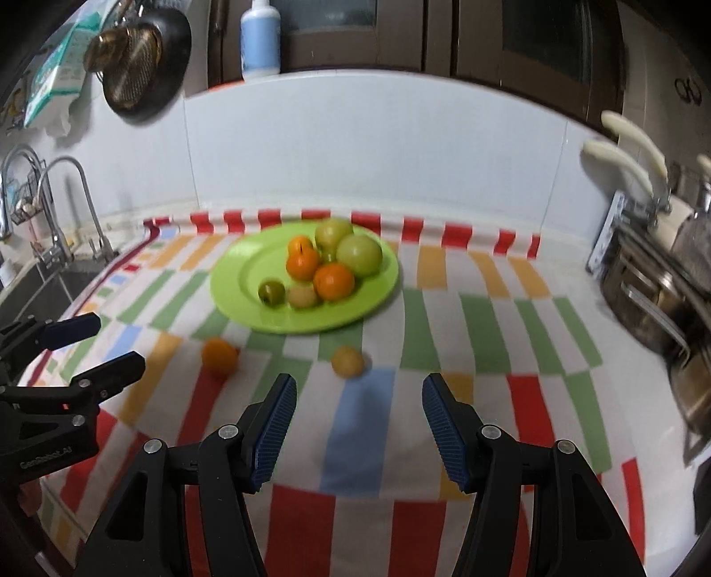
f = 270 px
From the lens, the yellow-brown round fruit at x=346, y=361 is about 8.0 in away.
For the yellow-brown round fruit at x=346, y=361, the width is 1.0 in.
